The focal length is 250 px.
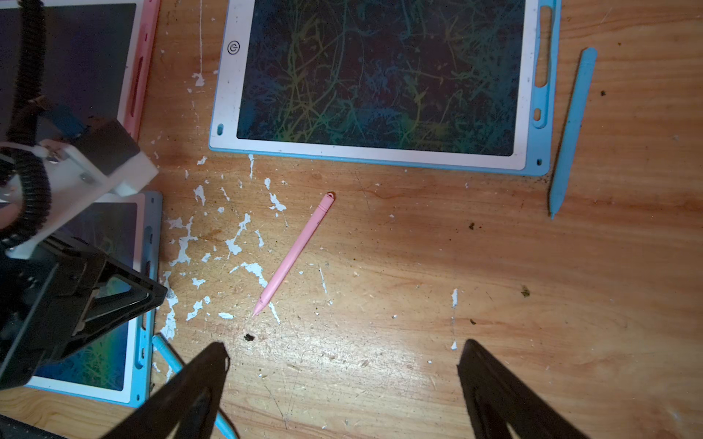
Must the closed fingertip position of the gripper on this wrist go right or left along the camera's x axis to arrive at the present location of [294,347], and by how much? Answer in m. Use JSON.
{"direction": "left", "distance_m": 0.043}

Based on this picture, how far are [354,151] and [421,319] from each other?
136 mm

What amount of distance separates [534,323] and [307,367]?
17.5 cm

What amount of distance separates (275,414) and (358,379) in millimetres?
77

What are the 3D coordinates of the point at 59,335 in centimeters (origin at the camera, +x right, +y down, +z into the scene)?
(-18.5, 7.3, 15.9)

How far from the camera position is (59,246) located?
15.9 centimetres

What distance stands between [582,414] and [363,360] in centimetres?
15.0

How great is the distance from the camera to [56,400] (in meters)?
0.250

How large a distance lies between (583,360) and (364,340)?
15.0 centimetres

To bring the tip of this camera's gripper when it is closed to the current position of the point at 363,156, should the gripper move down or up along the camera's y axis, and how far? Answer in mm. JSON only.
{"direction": "up", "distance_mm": 96}

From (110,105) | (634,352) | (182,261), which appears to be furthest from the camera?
(110,105)

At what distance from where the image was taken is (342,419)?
19.4 centimetres

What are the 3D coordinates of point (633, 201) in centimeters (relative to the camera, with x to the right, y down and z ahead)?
(20.0, -0.8, 17.0)

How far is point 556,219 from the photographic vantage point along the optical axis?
7.02 inches

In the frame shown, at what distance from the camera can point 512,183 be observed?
186 millimetres

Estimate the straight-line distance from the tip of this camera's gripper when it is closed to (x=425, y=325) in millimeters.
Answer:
115

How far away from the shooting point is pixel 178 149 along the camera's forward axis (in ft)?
0.803

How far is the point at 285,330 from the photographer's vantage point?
0.209m

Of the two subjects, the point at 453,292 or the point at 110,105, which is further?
the point at 110,105

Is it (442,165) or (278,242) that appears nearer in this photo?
(442,165)

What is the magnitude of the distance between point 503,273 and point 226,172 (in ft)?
0.811

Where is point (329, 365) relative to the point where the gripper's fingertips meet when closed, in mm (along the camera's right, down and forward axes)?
(-13, 63, 105)

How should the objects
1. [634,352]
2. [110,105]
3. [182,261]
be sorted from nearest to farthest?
[634,352]
[182,261]
[110,105]

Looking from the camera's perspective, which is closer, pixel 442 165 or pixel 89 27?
pixel 442 165

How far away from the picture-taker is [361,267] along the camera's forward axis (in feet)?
0.660

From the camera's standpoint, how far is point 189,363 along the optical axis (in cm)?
8.0

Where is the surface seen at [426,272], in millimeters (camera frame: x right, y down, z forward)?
(63, 42, 192)
